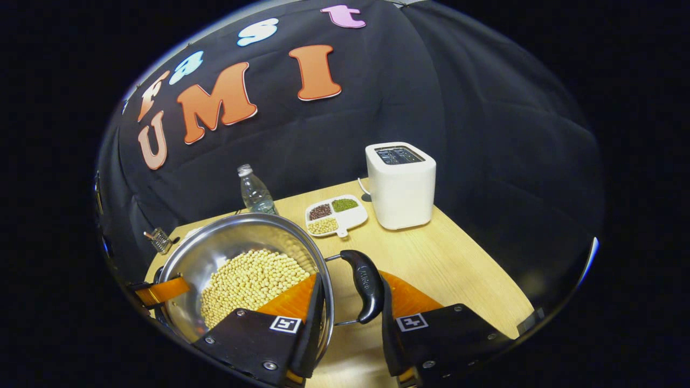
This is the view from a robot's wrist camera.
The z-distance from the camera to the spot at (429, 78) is 52.7 cm.
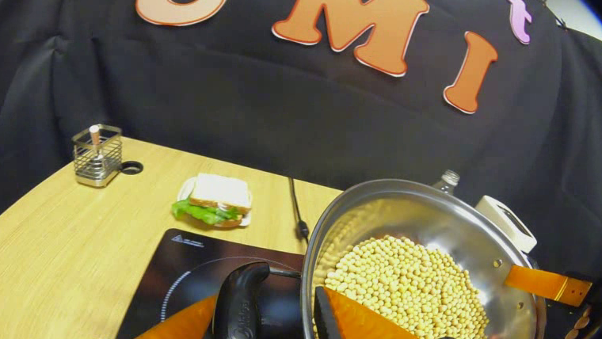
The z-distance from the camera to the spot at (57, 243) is 22.9 cm.
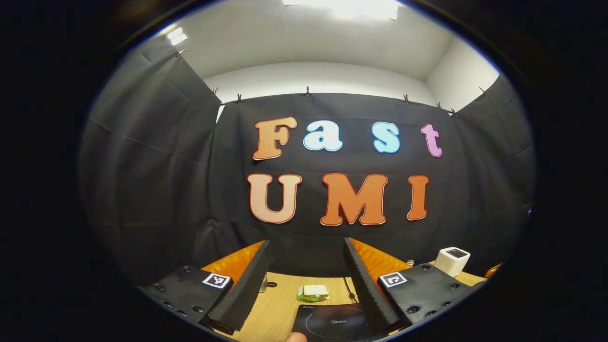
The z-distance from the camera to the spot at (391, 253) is 68.3 cm.
